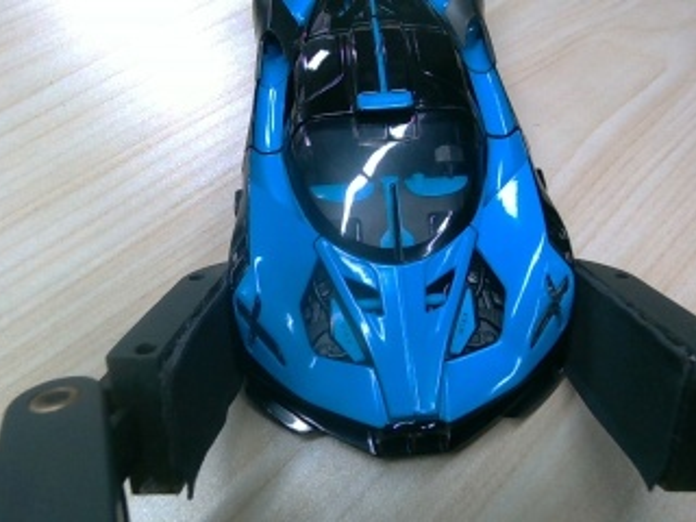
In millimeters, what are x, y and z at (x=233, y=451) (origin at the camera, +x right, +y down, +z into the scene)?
(-24, 40, 99)

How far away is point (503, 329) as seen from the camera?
7.9 cm

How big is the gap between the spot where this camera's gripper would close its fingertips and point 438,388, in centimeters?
3.1

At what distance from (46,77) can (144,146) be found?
5.4 cm

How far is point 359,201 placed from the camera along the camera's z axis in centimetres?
8.7

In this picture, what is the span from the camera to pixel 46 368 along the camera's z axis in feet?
0.362

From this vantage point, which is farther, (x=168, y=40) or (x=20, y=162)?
(x=168, y=40)

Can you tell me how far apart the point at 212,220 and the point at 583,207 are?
0.329ft

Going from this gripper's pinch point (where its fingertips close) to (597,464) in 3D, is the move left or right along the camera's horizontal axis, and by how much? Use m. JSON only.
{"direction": "right", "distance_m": 0.038}

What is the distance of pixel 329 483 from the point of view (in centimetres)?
9.5

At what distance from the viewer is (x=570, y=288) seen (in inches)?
3.28

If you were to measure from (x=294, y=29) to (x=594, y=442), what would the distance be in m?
0.111

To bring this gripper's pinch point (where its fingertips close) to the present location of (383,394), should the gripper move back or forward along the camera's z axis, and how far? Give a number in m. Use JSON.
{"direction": "back", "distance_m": 0.027}

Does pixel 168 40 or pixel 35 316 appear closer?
pixel 35 316

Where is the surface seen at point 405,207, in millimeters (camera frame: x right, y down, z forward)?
(11, -10, 86)

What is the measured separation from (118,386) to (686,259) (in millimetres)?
127

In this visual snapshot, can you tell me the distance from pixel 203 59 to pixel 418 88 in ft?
0.334

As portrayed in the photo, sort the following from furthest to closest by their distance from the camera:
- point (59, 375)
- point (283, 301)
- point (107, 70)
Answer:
point (107, 70), point (59, 375), point (283, 301)

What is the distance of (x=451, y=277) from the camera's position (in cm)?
8.1

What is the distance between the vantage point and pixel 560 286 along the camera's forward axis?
8.2cm

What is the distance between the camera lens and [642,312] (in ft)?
0.231

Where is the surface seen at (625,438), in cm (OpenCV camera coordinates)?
(4.4, 2.8, 7.3)

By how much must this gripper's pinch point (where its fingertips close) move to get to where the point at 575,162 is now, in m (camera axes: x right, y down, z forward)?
(0.053, -0.036, 0.019)

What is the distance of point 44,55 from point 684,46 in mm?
222

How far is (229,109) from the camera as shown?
0.151 metres

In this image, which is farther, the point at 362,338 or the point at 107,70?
the point at 107,70

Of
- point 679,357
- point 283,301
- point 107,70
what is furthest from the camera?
point 107,70
